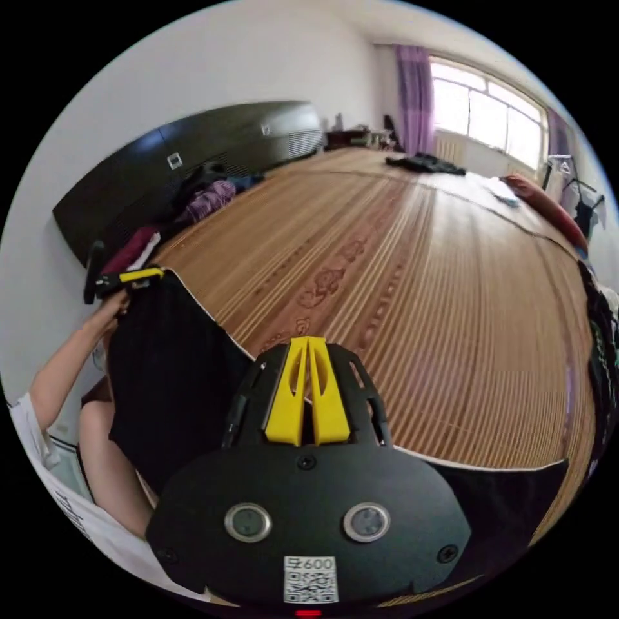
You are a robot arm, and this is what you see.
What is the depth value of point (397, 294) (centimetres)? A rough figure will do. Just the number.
34

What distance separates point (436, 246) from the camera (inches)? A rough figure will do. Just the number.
16

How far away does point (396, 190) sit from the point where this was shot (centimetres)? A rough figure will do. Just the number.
63

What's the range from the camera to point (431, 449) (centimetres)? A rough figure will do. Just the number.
17

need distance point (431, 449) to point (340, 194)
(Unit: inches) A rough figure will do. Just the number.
33

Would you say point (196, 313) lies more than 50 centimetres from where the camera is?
no

